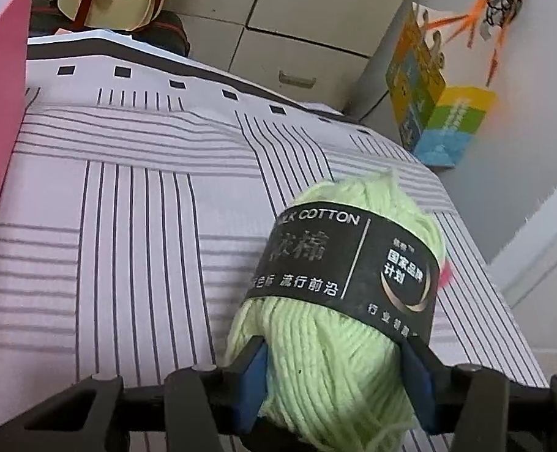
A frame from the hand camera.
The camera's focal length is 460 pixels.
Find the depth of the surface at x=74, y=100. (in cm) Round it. ~33cm
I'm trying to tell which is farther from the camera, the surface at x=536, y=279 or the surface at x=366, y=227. the surface at x=536, y=279
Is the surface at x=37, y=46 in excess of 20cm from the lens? yes
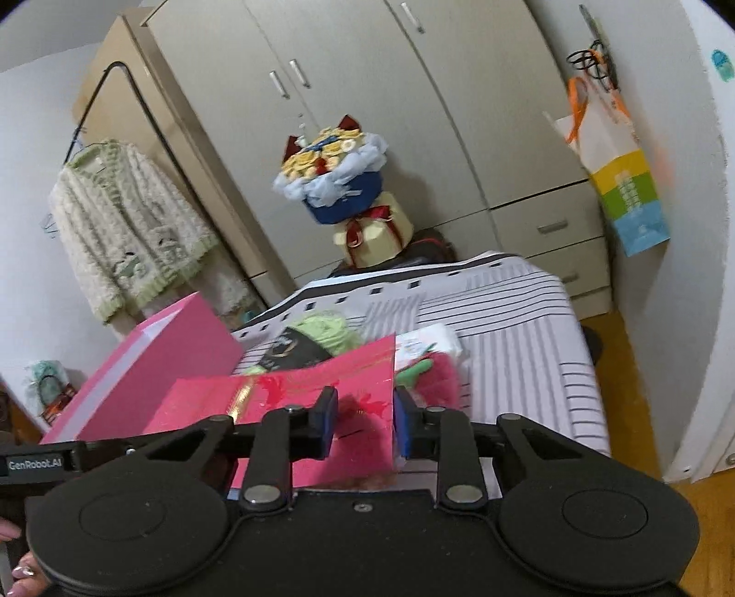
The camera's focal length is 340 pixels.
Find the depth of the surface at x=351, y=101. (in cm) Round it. ~81cm
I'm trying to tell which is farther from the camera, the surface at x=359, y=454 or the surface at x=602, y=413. the surface at x=602, y=413
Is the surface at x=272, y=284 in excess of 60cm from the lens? yes
